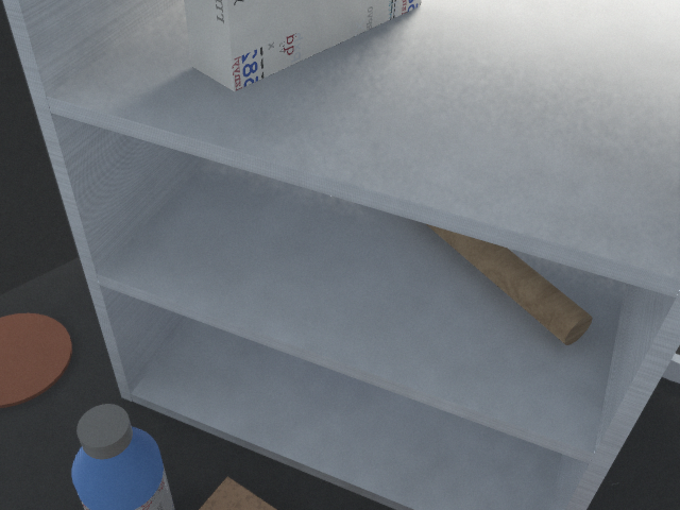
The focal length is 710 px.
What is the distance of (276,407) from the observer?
59.2 centimetres

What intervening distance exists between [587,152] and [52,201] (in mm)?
2117

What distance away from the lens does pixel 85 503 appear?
0.44 m

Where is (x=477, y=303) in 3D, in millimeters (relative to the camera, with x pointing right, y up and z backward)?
(95, -33, -492)

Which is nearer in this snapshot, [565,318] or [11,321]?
[565,318]

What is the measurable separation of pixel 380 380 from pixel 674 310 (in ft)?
0.60

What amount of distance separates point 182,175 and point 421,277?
20.9 cm

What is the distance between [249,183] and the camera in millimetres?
579

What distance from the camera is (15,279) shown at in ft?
6.49

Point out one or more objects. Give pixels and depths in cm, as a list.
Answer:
- bottle (118, 464): 42.8 cm

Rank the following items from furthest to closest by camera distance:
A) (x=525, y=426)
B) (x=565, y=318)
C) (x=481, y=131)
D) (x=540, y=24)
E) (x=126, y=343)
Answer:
(x=126, y=343) > (x=540, y=24) > (x=565, y=318) > (x=525, y=426) > (x=481, y=131)

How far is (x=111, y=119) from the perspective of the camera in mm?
393

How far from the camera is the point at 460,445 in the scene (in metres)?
0.57

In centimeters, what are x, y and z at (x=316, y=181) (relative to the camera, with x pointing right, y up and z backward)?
(-1.2, 3.7, -36.1)

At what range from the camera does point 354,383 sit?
61.3 centimetres

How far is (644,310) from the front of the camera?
15.48 inches

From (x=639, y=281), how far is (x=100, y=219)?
340mm

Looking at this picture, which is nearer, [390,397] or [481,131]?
[481,131]
